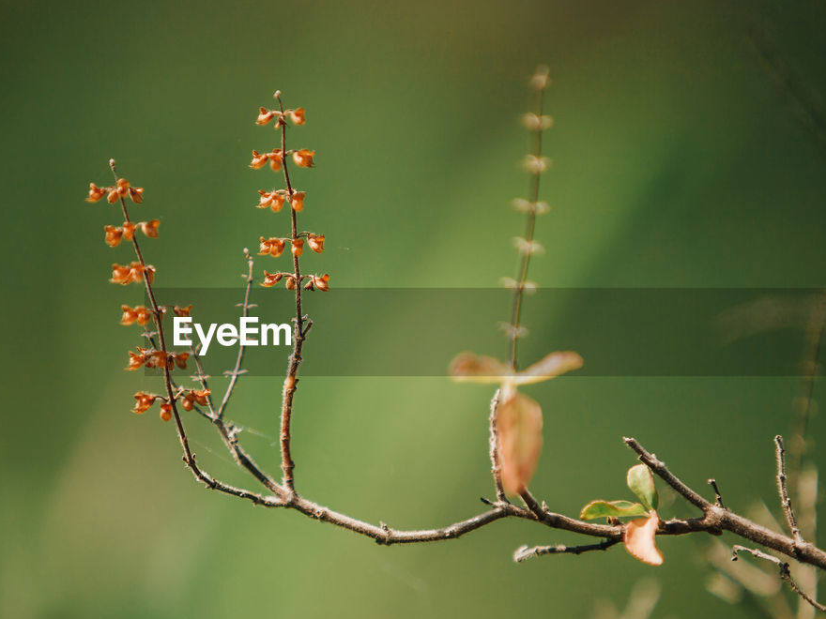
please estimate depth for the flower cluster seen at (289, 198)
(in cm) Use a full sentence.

From where the picture was taken, the flower cluster seen at (289, 198) is about 21.7 cm away.

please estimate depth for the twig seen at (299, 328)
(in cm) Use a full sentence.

The estimated depth of the twig seen at (299, 328) from the camera is 21.6 cm.

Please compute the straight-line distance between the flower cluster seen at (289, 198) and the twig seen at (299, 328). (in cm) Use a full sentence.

The flower cluster seen at (289, 198) and the twig seen at (299, 328) are 3.4 cm apart.

